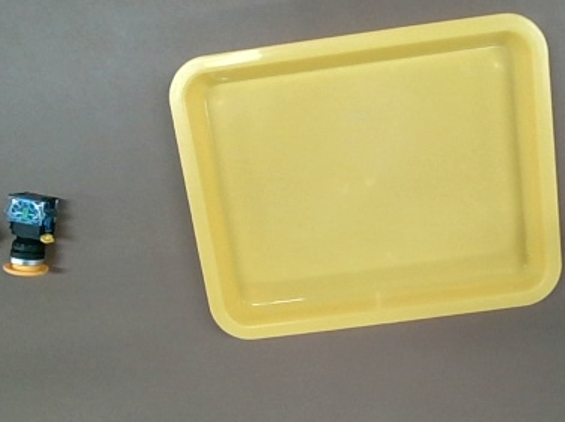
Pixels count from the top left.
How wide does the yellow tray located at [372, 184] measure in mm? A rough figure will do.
334
